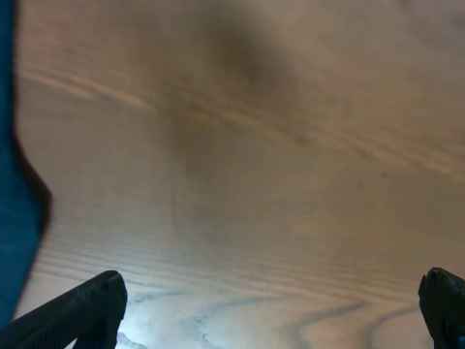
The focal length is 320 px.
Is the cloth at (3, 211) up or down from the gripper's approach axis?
It's down in the gripper's frame.
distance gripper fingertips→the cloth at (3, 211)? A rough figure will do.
About 12 inches straight-line.
